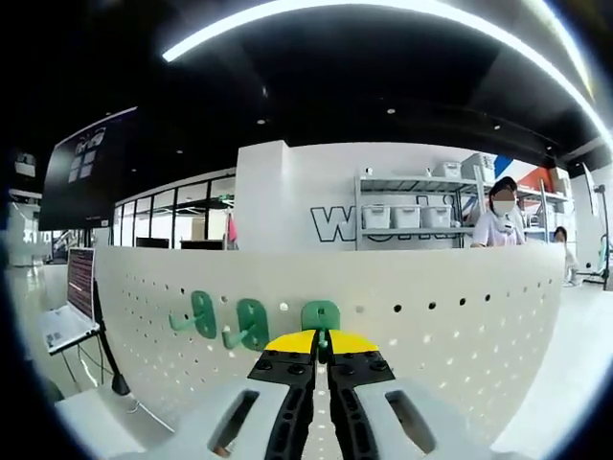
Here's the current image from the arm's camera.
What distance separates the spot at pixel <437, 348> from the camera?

0.11 metres.

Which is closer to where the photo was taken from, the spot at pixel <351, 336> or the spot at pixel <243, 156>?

The spot at pixel <351, 336>.

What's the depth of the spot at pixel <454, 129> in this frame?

2.13 metres.

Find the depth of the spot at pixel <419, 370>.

0.12 metres.

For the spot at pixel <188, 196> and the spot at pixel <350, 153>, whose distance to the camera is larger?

The spot at pixel <188, 196>.

